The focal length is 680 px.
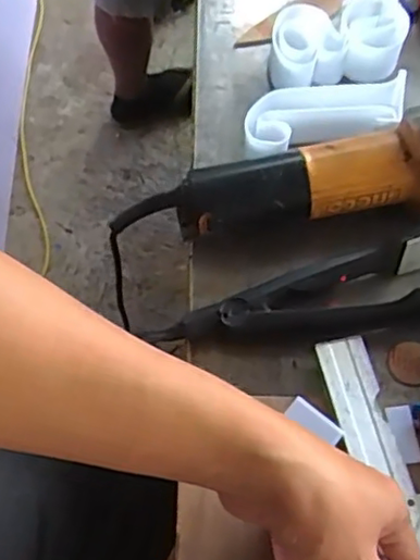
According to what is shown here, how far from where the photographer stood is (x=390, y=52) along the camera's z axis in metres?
0.615

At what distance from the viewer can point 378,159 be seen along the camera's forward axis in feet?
1.707

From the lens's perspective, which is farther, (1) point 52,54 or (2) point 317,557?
(1) point 52,54

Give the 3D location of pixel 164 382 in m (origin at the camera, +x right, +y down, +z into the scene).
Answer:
(-0.021, 0.047, 0.308)

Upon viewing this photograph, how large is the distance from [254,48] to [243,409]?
0.444m

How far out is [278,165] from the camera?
51.9 cm

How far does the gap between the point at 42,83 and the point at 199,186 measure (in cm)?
123.9

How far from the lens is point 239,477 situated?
325 mm

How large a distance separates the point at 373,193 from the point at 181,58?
4.072 ft

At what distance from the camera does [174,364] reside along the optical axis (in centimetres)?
31.8

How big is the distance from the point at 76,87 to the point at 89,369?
56.05 inches

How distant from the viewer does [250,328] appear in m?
0.496

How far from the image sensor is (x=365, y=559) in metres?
0.338

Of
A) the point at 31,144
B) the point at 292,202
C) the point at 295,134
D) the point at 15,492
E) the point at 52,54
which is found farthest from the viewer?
the point at 52,54

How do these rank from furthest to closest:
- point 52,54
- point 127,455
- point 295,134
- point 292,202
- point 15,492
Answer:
1. point 52,54
2. point 295,134
3. point 292,202
4. point 15,492
5. point 127,455

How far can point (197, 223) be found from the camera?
1.719ft

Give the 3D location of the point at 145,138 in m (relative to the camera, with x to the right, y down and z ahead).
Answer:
(-0.147, -0.320, 1.547)

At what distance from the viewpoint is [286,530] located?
331mm

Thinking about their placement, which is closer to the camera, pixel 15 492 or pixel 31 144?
pixel 15 492

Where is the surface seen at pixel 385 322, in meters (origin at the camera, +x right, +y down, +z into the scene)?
(0.128, 0.031, 0.497)

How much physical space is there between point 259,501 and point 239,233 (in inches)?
10.11

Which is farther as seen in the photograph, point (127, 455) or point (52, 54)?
point (52, 54)

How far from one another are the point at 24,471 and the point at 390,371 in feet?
0.919
